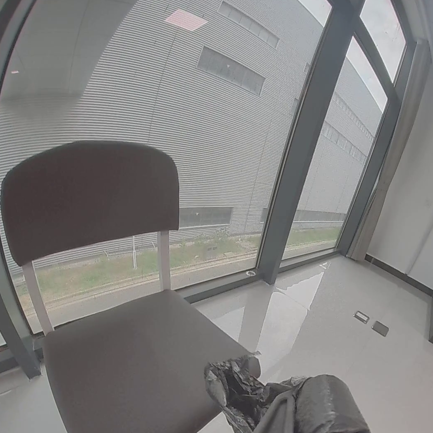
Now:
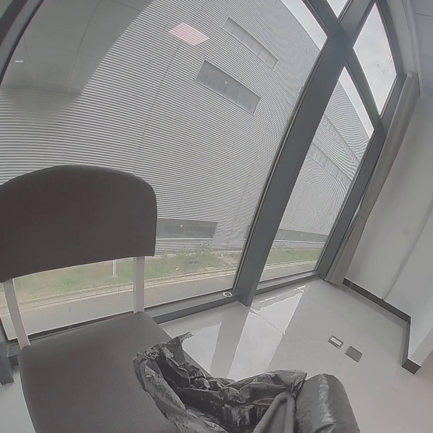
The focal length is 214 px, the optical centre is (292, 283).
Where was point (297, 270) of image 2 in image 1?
[317, 248]
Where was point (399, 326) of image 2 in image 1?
[424, 300]
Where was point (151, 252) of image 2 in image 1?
[174, 229]
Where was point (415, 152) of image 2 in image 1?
[431, 121]
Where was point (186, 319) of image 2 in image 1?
[211, 300]
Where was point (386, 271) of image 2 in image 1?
[409, 245]
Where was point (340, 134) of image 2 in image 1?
[351, 110]
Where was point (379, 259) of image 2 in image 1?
[401, 233]
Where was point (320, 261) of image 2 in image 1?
[340, 238]
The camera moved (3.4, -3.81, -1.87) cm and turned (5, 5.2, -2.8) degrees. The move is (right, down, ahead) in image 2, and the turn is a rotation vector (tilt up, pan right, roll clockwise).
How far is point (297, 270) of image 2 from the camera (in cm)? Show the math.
Match in image 1: (317, 248)
Lens distortion: small
Corrected for the turn = (317, 248) rotated by (-5, -5.2, 2.8) degrees = (299, 268)
Shift in x = 299 - 297 = 2 px, too small to triangulate
Depth by eye ≈ 238.3 cm
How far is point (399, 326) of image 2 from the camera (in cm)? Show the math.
Match in image 1: (424, 300)
Lens distortion: too large to triangulate
Depth by eye ≈ 241.9 cm
